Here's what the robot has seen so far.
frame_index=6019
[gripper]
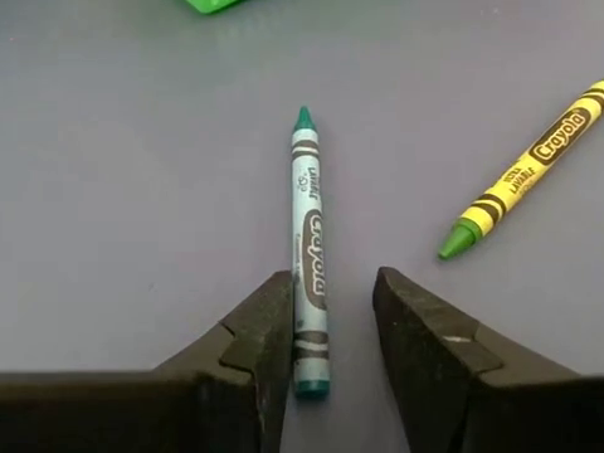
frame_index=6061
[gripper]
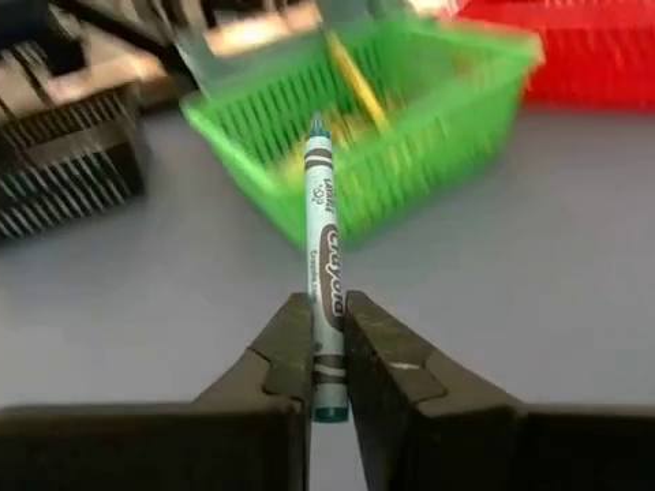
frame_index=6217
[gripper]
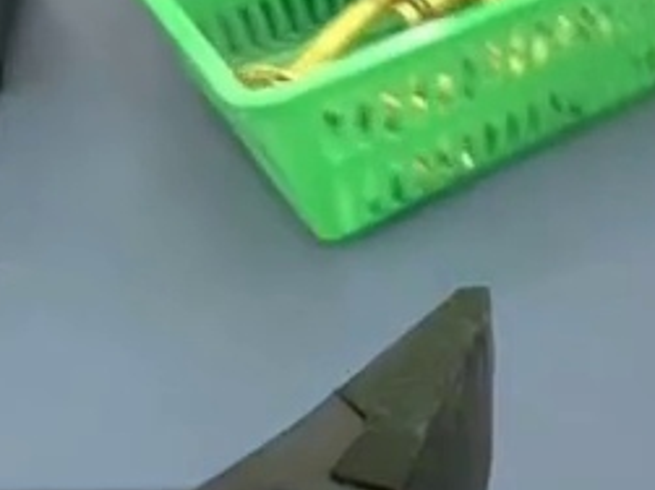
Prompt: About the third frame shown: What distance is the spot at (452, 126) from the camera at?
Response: 20.2 centimetres

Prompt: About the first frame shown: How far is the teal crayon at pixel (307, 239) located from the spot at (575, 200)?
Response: 7.8 centimetres

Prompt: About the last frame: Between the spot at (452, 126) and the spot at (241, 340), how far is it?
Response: 6.9 centimetres

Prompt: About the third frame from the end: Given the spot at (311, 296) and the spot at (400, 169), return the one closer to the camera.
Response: the spot at (311, 296)

